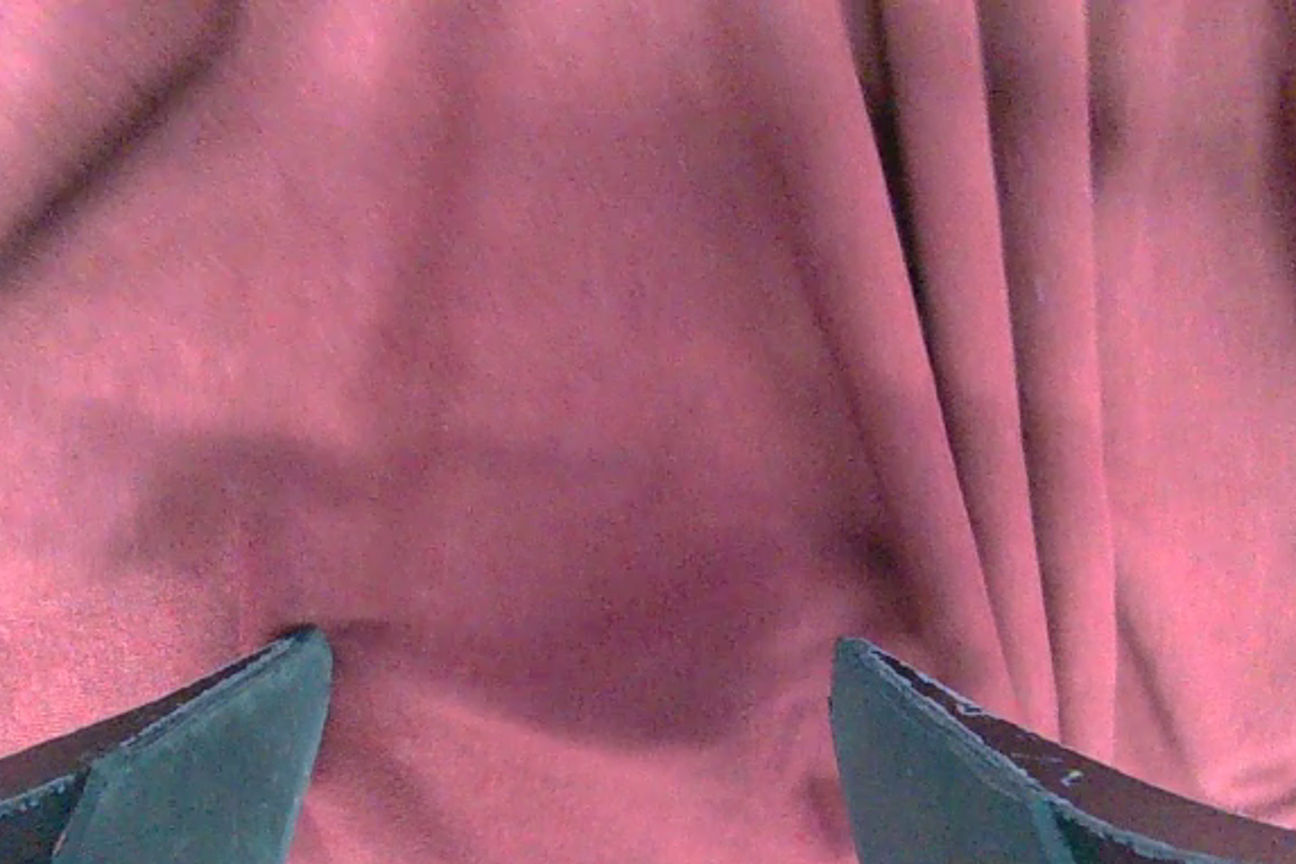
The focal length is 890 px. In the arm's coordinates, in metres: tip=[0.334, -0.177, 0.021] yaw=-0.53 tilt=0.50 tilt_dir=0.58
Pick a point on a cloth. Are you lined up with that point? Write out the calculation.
Cloth: at (607, 356)
Going straight down, the gripper lands at: (572, 653)
Offset right in the image ≈ 0.006 m
Offset up in the image ≈ 0.050 m
Image right, in the arm's axes = (cos(yaw), sin(yaw)) = (cos(-0.53), sin(-0.53)) = (0.863, -0.506)
Image up, in the arm's axes = (-sin(yaw), cos(yaw)) = (0.506, 0.863)
Move = offset right * image right + offset up * image up = 0.006 * (0.863, -0.506) + 0.050 * (0.506, 0.863) = (0.030, 0.040) m
New position = tip + move = (0.334, -0.177) + (0.030, 0.040) = (0.364, -0.137) m
Distance to move = sqrt(0.030^2 + 0.040^2) = 0.050 m
Lined up (within 0.02 m)? 0.050 >= 0.02, so no
